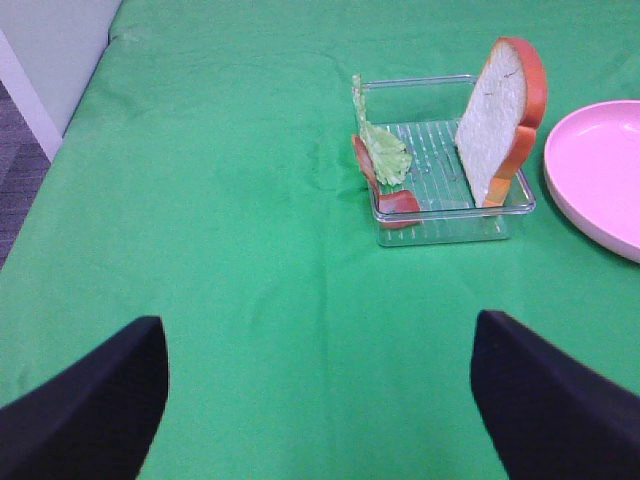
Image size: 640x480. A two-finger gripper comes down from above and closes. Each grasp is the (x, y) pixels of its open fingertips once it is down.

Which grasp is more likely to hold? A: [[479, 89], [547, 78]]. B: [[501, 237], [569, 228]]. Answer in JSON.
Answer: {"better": "A", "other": "finger_hits_object"}

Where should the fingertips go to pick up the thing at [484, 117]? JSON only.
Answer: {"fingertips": [[341, 155], [378, 163]]}

